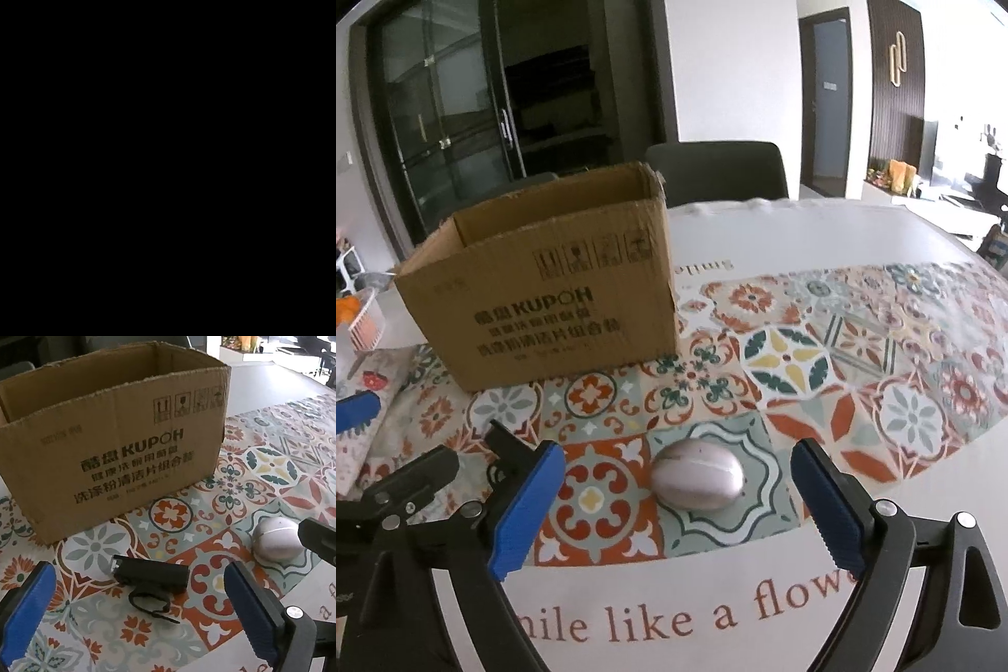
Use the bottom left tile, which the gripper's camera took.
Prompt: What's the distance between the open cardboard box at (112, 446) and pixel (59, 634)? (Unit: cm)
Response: 17.8 centimetres or so.

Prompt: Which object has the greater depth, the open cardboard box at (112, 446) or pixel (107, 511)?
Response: Pixel (107, 511) sits farther back.

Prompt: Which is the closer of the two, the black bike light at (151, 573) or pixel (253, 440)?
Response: The black bike light at (151, 573) is nearer the lens.

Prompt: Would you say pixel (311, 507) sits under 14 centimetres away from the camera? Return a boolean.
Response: False

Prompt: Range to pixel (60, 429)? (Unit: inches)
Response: Its depth is about 6.2 inches.

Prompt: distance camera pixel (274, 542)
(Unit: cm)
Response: Around 21.8 centimetres.

